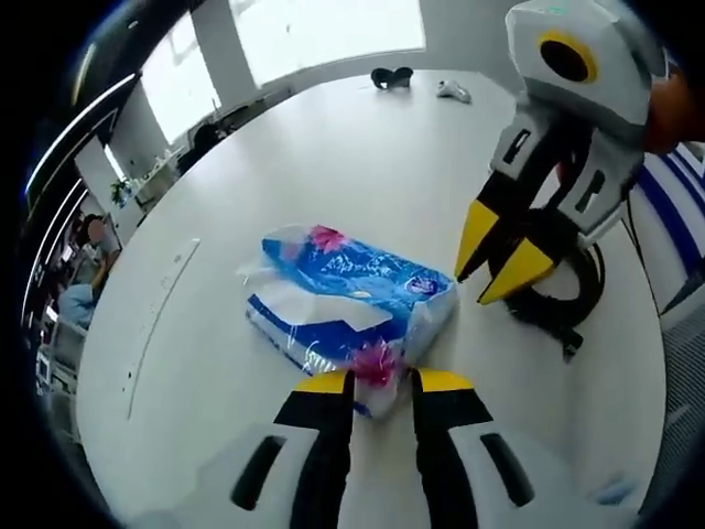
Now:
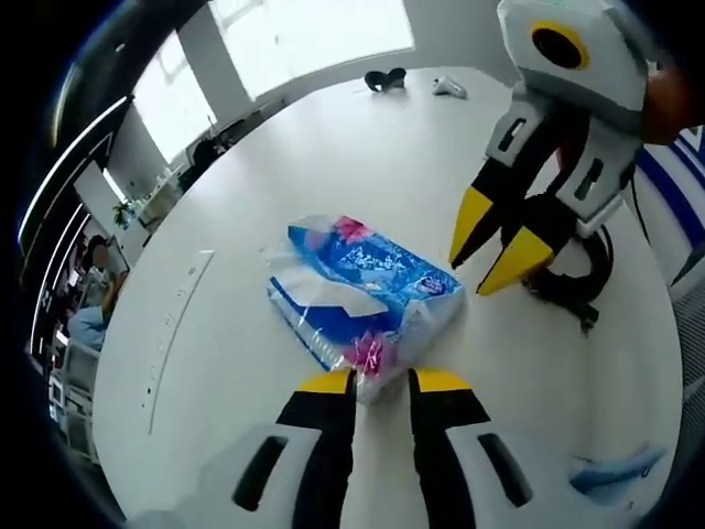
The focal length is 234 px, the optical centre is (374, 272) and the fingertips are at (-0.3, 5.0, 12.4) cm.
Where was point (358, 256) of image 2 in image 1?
[339, 264]
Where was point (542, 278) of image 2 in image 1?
[528, 298]
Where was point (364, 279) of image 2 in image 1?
[350, 287]
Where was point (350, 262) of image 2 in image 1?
[332, 272]
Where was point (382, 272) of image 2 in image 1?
[368, 278]
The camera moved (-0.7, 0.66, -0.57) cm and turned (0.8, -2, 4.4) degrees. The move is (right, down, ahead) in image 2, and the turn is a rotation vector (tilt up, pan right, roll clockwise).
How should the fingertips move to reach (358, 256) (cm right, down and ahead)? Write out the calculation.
Same point in image 1: (339, 264)
Lens distortion: too large to triangulate
Depth ~ 16.5 cm
Right of the camera = (x - centre x) * depth / focal length = (358 - 374) * 16.5 / 234 = -1.1 cm
Down from the camera = (y - centre y) * depth / focal length = (256 - 272) * 16.5 / 234 = -1.1 cm
From the fingertips = (right, down, depth) - fingertips = (-1.1, -1.1, 16.5) - (-0.3, 5.0, 12.4) = (-0.8, -6.1, 4.1) cm
Between the fingers? no
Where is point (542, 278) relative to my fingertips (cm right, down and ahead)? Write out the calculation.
Same point in image 1: (528, 298)
Lens distortion: too large to triangulate
Depth ~ 13.4 cm
Right of the camera ~ 11.8 cm
Down from the camera ~ 0.4 cm
From the fingertips = (right, down, depth) - fingertips = (11.8, 0.4, 13.4) - (-0.3, 5.0, 12.4) = (12.1, -4.6, 1.0) cm
Between the fingers? no
